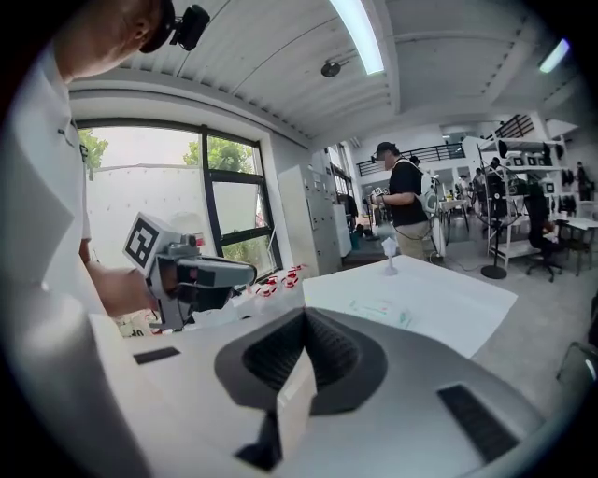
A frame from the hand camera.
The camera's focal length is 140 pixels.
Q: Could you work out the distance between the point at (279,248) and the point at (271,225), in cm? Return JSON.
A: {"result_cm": 40.5}
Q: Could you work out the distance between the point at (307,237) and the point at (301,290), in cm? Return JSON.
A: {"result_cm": 73.7}
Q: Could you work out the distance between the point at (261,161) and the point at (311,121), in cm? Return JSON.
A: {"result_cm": 127.5}
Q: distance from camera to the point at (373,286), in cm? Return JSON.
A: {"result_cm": 59.4}
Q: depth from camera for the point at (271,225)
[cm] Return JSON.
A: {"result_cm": 222.9}
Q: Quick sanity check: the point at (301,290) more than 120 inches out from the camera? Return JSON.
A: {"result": false}
